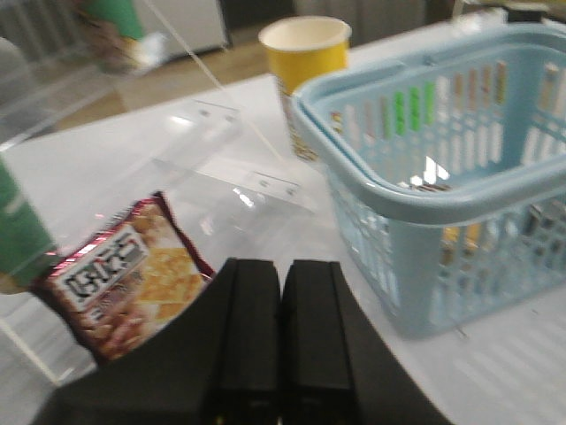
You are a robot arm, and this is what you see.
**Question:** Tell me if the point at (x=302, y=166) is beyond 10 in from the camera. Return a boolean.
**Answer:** True

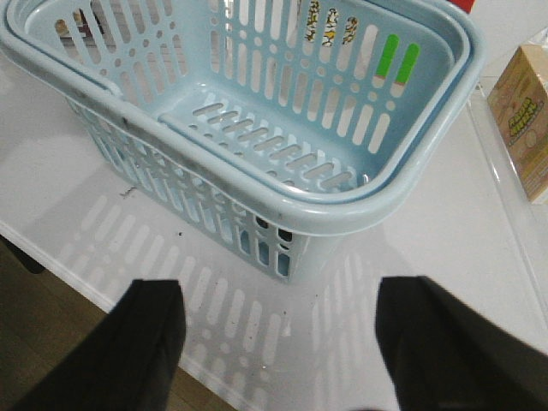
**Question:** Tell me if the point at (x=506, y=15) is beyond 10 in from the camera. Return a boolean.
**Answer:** True

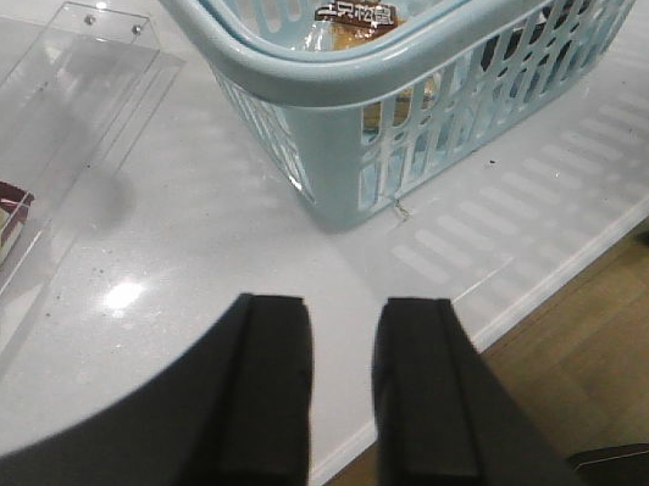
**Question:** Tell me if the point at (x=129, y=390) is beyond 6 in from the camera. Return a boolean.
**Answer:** True

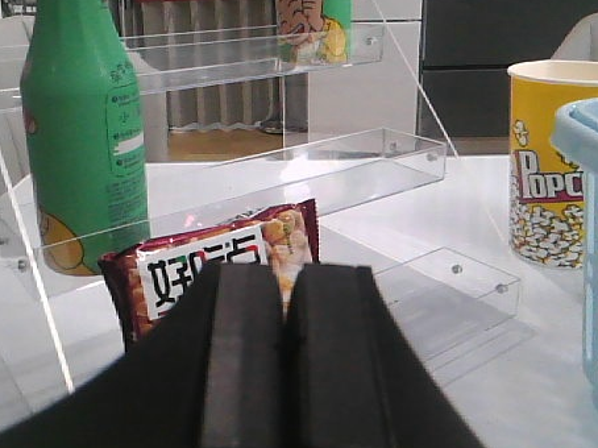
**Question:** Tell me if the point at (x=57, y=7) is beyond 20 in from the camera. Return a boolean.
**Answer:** False

